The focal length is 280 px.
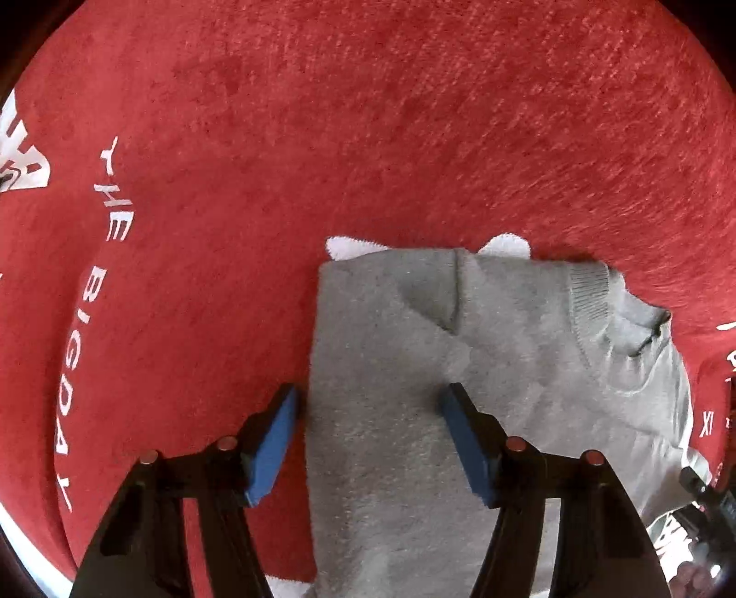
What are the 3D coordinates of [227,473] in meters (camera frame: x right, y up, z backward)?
(-0.040, -0.046, -0.065)

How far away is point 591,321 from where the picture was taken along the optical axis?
5.63 inches

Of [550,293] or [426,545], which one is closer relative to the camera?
[426,545]

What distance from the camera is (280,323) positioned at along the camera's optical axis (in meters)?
0.133

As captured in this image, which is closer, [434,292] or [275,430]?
[275,430]

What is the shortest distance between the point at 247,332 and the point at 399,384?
77 millimetres

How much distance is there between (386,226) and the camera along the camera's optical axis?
14.7 cm

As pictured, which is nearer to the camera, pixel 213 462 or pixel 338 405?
pixel 213 462

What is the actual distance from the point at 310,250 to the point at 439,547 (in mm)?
171

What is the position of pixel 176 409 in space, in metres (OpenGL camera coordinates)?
(-0.097, -0.049, -0.114)

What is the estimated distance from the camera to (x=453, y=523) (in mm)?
110

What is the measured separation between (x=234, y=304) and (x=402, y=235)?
9.5cm

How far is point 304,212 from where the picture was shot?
0.474 ft

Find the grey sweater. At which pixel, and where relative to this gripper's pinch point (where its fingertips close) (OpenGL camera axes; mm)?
(460, 368), offset (44, 8, 0)

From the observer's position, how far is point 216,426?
0.115 meters

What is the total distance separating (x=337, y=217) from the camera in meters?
0.145

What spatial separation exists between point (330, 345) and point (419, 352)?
0.042 metres

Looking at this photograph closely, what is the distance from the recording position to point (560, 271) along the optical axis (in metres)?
0.145
